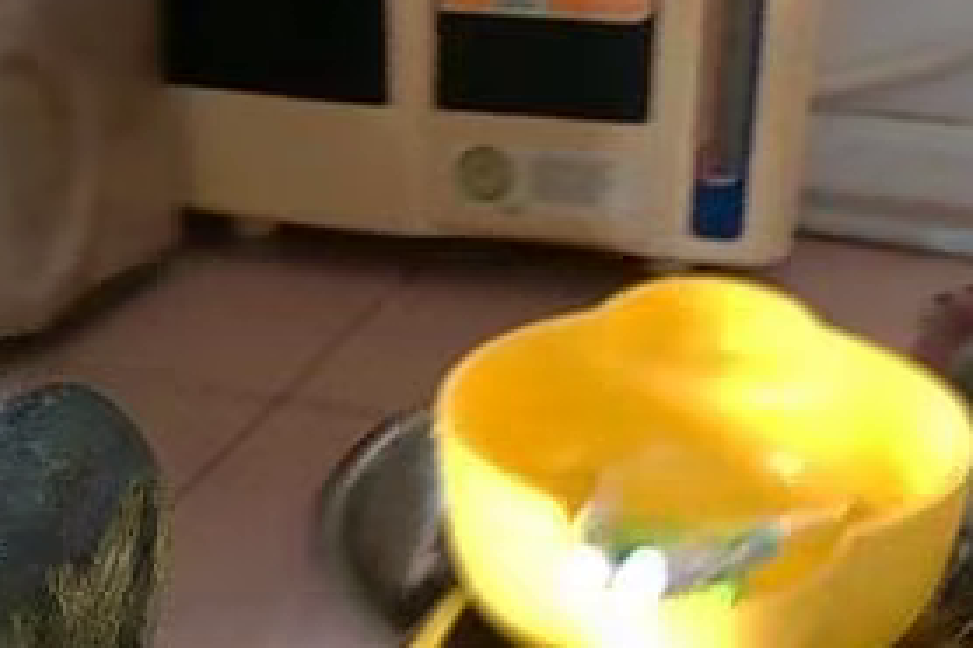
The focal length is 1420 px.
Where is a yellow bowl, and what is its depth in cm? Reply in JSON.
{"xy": [694, 404], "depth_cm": 33.9}
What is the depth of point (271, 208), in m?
0.487
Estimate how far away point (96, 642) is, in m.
0.087
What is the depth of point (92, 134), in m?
0.424
